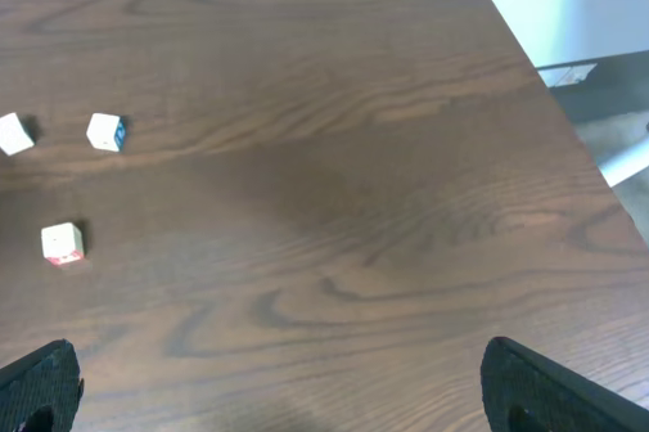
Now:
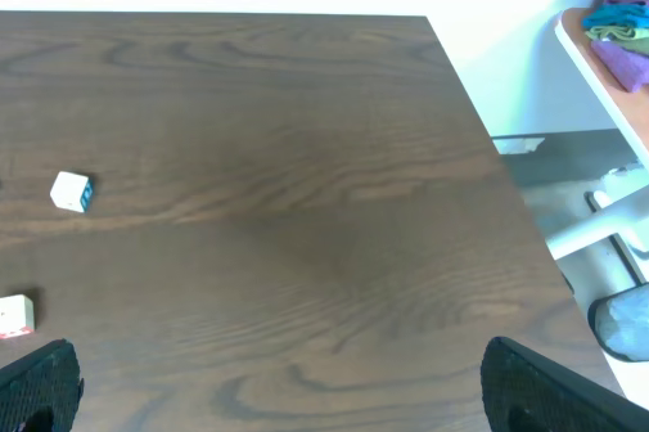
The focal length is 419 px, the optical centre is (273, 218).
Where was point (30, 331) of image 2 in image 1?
[80, 256]
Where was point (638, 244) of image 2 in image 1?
out of view
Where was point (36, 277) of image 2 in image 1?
[82, 209]
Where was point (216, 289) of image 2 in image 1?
[247, 213]
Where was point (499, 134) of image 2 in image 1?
[542, 64]
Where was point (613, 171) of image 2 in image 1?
out of view
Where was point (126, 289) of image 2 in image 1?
[163, 217]
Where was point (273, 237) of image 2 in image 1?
[299, 162]
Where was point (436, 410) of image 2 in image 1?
[472, 316]
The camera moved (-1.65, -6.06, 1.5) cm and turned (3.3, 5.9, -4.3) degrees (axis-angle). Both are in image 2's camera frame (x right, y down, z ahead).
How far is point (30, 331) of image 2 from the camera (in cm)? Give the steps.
Same point in image 1: (80, 256)
Lens distortion: small
With the camera's turn undone = (80, 256) rotated by (-3.3, -5.9, 4.3) degrees = (20, 266)
Shift in y = 266 - 331 = -65 px
Pixels from centre = 266 - 218 = 48 px
Depth = (focal length · move down - pixels from centre · move ahead) / shift = (419 · (-6.06) - 48 · 1.5) / (-65) = (-2539.14 - 72) / (-65) = -2611.14 / (-65) = 40.2 cm
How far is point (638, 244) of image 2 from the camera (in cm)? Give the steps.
Same point in image 1: out of view, so can't triangulate
Estimated depth ≈ 171.4 cm
